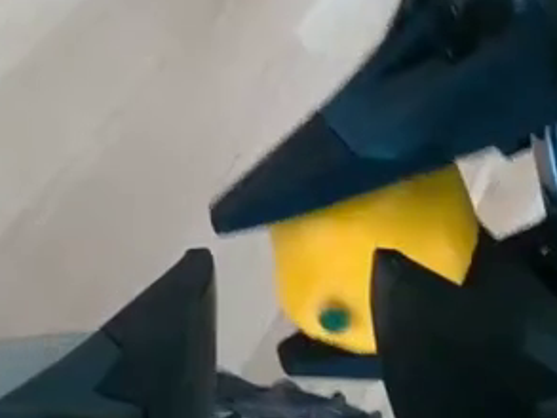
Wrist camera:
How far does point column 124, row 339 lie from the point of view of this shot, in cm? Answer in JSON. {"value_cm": 7}
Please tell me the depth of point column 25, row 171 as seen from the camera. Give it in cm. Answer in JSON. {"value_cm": 28}
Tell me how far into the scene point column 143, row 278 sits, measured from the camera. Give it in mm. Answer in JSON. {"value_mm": 304}
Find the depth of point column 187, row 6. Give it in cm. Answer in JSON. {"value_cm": 33}
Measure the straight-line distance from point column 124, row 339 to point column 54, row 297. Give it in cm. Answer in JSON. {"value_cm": 22}
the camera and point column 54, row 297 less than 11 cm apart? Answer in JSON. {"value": false}
